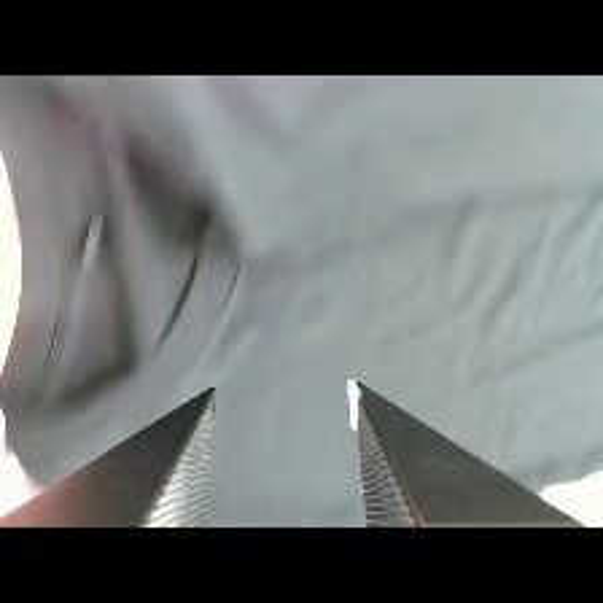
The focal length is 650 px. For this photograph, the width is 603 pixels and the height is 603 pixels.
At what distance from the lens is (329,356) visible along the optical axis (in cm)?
34.0

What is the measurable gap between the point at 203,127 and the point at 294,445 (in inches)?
7.01

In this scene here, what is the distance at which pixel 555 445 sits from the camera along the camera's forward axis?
468 millimetres

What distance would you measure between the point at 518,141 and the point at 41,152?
9.34 inches

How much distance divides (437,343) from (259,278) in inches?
4.91

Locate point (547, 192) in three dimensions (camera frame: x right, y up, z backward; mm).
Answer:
(150, 67, -362)

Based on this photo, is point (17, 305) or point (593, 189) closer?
point (17, 305)

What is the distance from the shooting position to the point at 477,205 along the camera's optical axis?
0.343 metres

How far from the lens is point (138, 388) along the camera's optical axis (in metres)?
0.297

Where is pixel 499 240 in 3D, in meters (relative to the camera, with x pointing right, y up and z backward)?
(0.122, 0.039, -0.360)

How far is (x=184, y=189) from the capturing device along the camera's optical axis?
270 millimetres

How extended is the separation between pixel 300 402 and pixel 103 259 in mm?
133

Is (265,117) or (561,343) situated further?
(561,343)

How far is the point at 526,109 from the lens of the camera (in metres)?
0.333

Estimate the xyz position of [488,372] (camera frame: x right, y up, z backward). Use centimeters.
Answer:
(12.9, -3.8, -40.1)

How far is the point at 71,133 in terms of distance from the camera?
24.1 centimetres

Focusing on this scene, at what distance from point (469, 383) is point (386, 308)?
0.305 feet

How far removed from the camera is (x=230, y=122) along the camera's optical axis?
266 mm

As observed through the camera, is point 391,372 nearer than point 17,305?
No

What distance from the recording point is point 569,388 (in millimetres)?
448

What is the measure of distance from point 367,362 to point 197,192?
0.139 m
